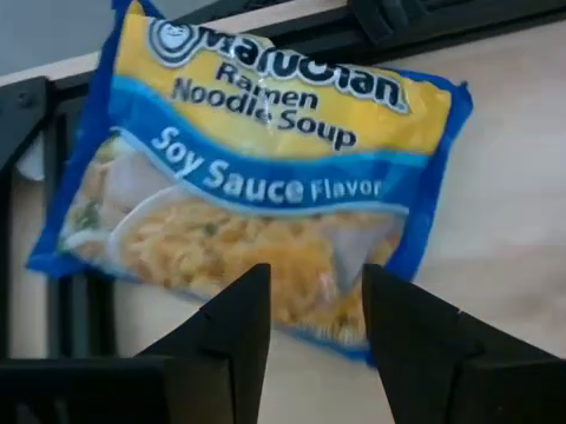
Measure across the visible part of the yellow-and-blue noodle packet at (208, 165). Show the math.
True size ≈ 14.9 cm
Edge pixels: (78, 130), (431, 226)
Apparent size = √((431 - 78)² + (226 - 130)²) = 366 px
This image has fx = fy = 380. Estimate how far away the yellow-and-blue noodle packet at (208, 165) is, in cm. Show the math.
Depth = focal length · true size / apparent size = 380 · 14.9 / 366 = 15.5 cm
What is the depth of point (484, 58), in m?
0.201
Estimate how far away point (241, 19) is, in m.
0.208
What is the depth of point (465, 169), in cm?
18.7
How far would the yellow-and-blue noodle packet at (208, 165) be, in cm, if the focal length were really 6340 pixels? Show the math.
Depth = focal length · true size / apparent size = 6340 · 14.9 / 366 = 258.1 cm
